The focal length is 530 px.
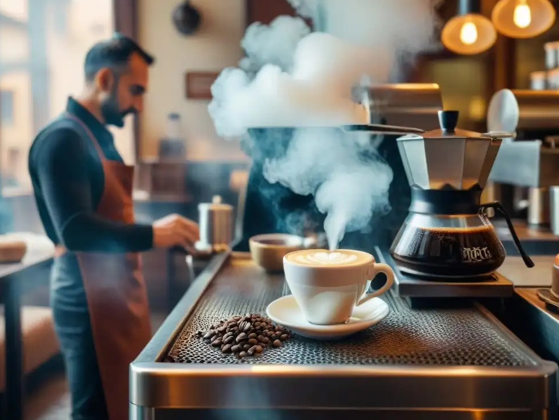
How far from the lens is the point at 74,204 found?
1615mm

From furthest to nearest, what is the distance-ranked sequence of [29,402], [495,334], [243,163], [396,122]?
[243,163]
[29,402]
[396,122]
[495,334]

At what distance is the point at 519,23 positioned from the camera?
2.49 meters

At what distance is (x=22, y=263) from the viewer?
2.26m

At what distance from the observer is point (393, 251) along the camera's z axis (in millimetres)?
1026

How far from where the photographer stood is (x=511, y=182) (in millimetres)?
1904

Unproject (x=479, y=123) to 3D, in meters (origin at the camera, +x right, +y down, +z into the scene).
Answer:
(1.65, -0.71, 4.31)

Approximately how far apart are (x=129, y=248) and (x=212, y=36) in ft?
9.62

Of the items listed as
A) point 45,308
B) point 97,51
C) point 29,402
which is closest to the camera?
point 97,51

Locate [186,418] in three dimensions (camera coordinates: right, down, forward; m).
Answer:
(-0.13, 0.28, 0.71)

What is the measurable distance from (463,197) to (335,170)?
0.42 m

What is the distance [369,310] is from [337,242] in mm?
408

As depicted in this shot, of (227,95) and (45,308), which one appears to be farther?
(45,308)

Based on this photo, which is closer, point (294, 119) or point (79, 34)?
point (294, 119)

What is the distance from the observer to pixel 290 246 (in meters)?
1.27

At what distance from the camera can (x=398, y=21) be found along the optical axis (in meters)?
1.57

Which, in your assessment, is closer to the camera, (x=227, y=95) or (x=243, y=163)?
(x=227, y=95)

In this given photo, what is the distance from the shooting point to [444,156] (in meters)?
0.95

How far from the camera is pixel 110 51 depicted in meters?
1.86

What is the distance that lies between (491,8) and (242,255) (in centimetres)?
378

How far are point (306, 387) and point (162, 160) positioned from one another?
11.8 ft

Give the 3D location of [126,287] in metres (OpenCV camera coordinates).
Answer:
(-0.53, 0.27, 1.81)

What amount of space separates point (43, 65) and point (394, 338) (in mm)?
4066
